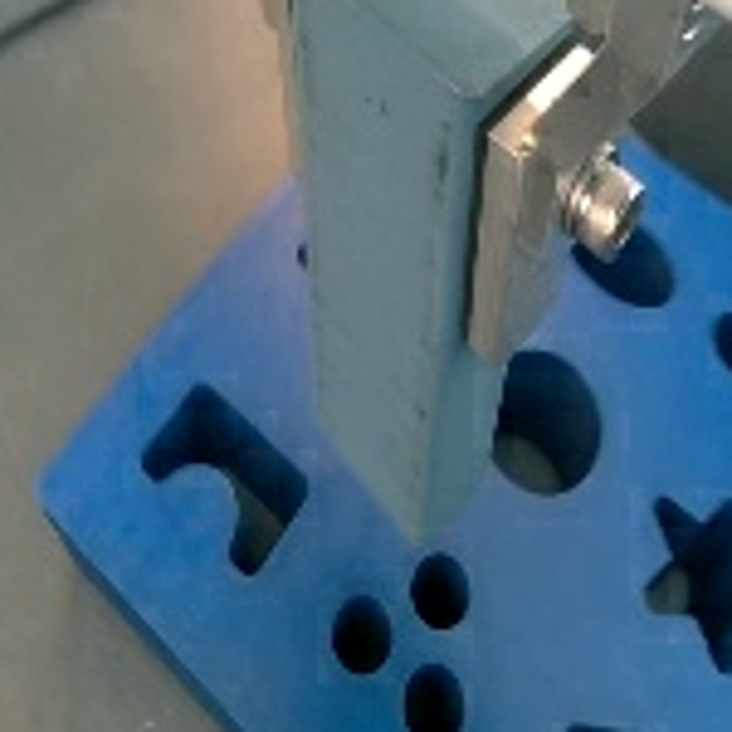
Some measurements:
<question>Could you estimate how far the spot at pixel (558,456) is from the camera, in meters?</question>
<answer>approximately 0.304 m</answer>
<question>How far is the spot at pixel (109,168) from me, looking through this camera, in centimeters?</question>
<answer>approximately 36.7 cm</answer>
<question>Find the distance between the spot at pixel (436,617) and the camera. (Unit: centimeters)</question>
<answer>approximately 26.1 cm</answer>
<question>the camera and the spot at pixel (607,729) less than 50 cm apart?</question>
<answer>yes</answer>
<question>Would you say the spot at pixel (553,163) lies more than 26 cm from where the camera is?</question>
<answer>no</answer>
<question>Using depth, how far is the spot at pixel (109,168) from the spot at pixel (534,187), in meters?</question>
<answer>approximately 0.302 m</answer>
